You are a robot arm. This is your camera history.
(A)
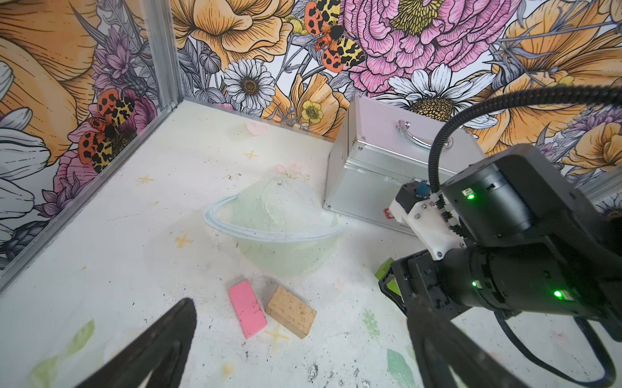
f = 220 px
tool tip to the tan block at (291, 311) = 8 inches
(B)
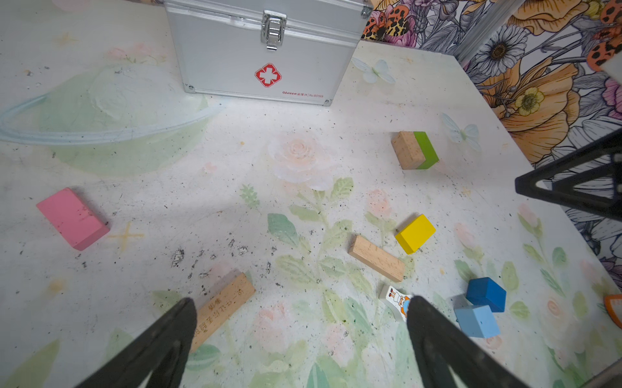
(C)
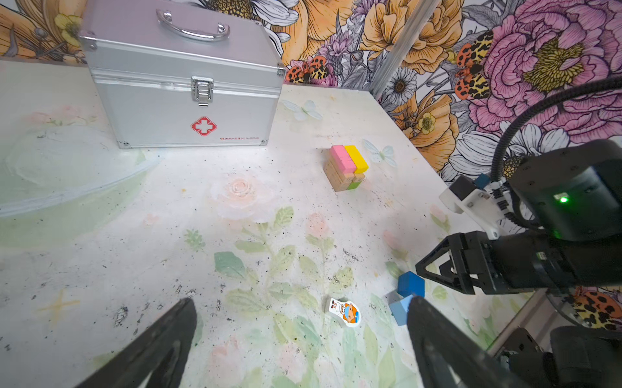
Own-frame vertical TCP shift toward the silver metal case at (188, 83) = Up
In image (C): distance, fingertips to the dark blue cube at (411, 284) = 13 inches
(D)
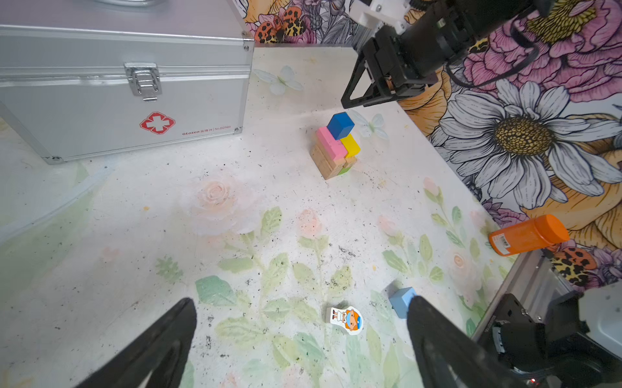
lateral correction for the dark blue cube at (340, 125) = Right
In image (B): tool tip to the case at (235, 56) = 13 inches
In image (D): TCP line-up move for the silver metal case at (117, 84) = Left: 8 inches, then up: 3 inches
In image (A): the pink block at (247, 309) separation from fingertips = 9 inches
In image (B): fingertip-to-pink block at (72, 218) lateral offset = Left: 9 inches
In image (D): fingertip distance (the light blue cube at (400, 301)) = 12 inches
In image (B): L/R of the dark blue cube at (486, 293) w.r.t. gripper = Right
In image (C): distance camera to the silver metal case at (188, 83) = 12 inches
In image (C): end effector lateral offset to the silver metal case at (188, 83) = Left: 6 inches
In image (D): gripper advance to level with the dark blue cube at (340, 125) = 12 inches
